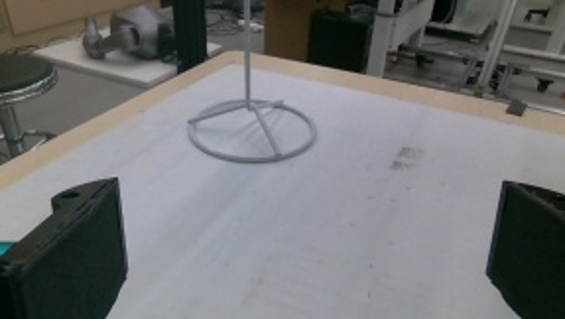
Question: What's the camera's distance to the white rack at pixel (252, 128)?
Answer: Roughly 47.1 centimetres

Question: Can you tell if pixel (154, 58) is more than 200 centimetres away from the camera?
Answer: Yep

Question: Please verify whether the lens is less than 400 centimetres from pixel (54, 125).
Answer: Yep

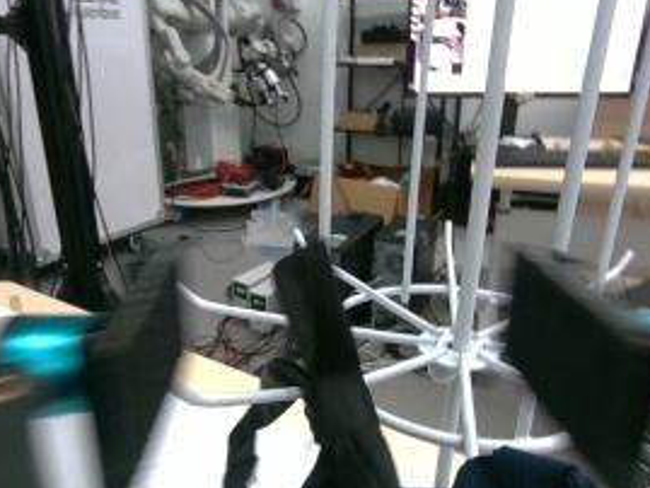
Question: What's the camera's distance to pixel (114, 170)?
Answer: Roughly 236.2 centimetres

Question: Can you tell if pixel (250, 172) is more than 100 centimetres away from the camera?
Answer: Yep

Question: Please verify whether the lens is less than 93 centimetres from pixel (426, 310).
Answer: Nope

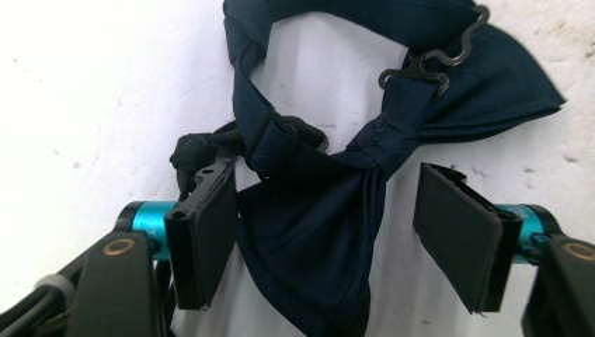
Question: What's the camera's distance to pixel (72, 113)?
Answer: Roughly 13.5 centimetres

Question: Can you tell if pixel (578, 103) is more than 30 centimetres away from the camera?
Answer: Nope

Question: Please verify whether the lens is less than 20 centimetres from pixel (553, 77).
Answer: Yep

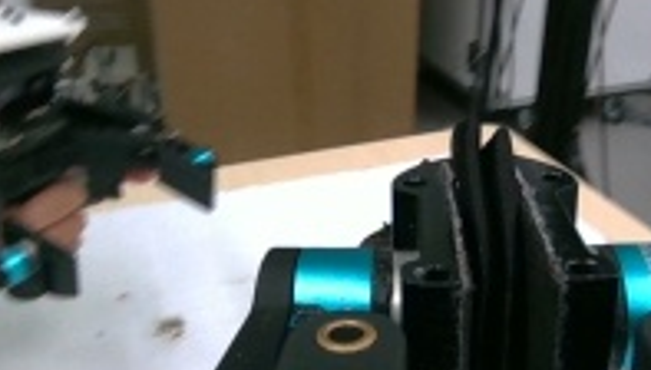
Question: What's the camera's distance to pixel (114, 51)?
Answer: Roughly 254.2 centimetres

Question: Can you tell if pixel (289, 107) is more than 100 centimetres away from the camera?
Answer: Yep

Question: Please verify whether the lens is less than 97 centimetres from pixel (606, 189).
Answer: Nope

